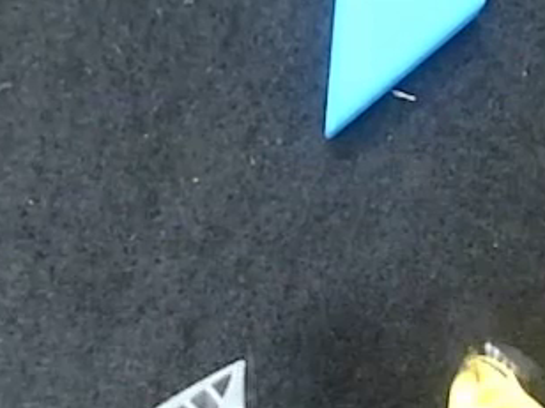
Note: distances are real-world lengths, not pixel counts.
Give an estimate of the distance between the spot at pixel (197, 251) and the spot at pixel (365, 25). -> 1.9 in
What's the distance to the spot at pixel (368, 159) from the camera position? -> 5.7 in
How far does the spot at pixel (197, 251) lie from the point of view of this shot? -> 5.7 in
I need to know if the spot at pixel (365, 25) is closer than 3 in to the camera. -> no
Tell me the distance between the spot at pixel (368, 159) and the spot at pixel (172, 128). -> 1.4 in
Depth of the spot at pixel (64, 71) from the viewer? -> 5.8 in
